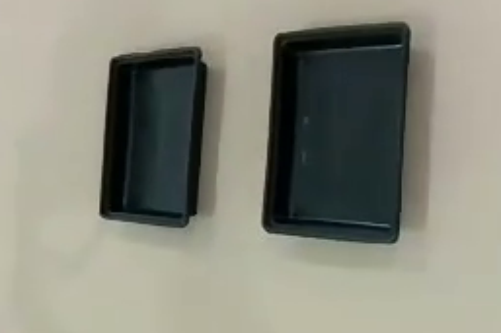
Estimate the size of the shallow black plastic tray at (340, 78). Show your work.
Actual size ≈ 19.0 cm
Edges: (330, 238), (341, 28)
Size in pixels = √((341 − 330)² + (238 − 28)²) = 210 px
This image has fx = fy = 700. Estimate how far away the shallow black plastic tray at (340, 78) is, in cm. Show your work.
Distance from the camera = focal length × actual size / size in pixels = 700 × 19.0 / 210 = 63.3 cm
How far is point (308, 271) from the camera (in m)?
0.66
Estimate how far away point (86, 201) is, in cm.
86.4
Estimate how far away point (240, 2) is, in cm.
69.7
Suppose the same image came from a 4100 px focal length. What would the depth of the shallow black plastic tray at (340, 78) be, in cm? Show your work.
Distance from the camera = focal length × actual size / size in pixels = 4100 × 19.0 / 210 = 371.0 cm
